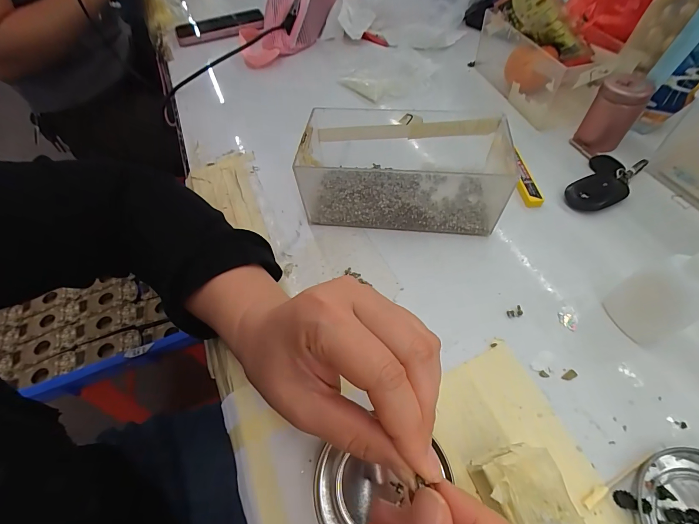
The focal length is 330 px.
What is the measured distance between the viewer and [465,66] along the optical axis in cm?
49.4

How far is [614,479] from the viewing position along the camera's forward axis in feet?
0.645

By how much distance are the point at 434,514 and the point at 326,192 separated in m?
0.278

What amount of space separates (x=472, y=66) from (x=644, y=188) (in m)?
0.301

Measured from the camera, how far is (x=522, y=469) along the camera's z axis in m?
0.174

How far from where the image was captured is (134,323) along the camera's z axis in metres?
0.579

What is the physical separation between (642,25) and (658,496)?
17.11 inches

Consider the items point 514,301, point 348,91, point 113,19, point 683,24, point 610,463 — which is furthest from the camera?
point 113,19

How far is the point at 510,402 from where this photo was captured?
22.5cm

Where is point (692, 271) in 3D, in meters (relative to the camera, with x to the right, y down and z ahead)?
(0.207, 0.006, 0.201)

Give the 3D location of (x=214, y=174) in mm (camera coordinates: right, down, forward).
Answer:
(-154, -100, 381)

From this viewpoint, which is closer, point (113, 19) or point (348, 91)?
point (348, 91)

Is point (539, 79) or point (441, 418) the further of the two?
point (539, 79)

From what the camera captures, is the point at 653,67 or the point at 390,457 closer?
the point at 390,457

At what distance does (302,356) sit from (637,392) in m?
0.233

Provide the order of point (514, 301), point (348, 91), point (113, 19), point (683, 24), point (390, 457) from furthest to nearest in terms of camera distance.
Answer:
1. point (113, 19)
2. point (348, 91)
3. point (683, 24)
4. point (514, 301)
5. point (390, 457)

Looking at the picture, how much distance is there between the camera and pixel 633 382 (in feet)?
0.750

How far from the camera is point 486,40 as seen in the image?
1.545 feet

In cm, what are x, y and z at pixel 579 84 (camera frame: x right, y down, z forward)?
(24.6, -18.9, 35.6)

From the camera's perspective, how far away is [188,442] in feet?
1.251

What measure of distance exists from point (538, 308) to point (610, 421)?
3.31 inches

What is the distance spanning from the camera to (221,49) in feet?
1.943

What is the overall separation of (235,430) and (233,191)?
0.776 feet
